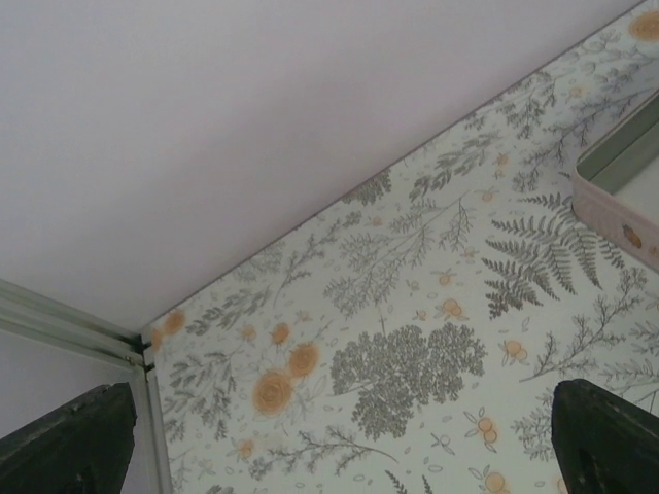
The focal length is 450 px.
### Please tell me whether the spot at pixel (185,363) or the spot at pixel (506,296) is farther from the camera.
spot at pixel (185,363)

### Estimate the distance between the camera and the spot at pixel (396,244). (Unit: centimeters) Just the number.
42.2

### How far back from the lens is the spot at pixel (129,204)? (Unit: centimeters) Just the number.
40.8

